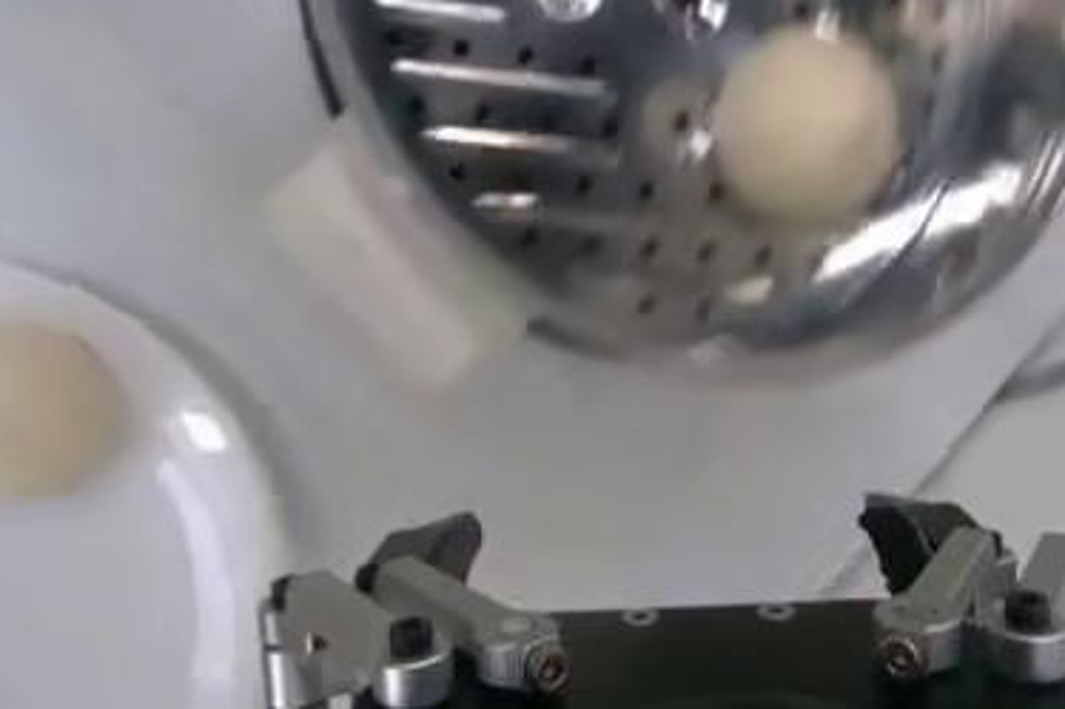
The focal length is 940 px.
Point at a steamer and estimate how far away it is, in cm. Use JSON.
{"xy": [647, 27], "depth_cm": 37.3}
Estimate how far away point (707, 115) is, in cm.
38.2
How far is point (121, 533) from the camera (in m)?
0.45
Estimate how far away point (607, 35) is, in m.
0.37
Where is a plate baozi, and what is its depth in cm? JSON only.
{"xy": [12, 405], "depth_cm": 42.9}
